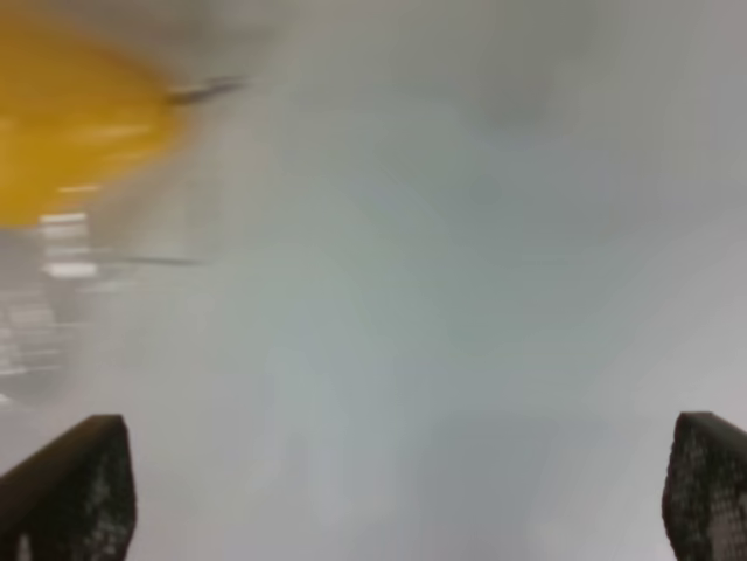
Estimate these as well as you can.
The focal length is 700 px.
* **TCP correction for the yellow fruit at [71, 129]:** left by 0.104 m and up by 0.032 m
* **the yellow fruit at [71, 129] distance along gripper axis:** 0.140 m
